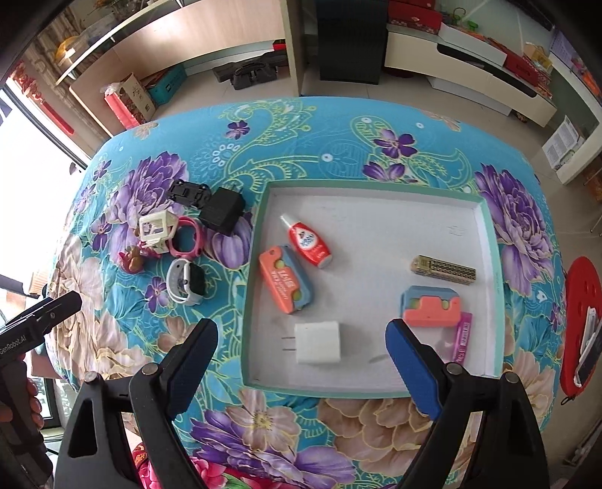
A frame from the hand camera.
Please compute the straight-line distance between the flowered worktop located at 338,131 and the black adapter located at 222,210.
Around 8.0 in, point to point.

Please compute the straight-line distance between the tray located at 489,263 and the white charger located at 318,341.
Around 9.3 in, point to point.

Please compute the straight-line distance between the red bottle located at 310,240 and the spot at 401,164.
Around 7.0 in, point to point.

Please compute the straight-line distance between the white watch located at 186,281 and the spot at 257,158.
Around 7.7 in, point to point.

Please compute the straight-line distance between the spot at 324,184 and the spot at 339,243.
Around 2.9 in, point to point.

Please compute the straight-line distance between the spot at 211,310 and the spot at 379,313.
Around 7.5 in, point to point.

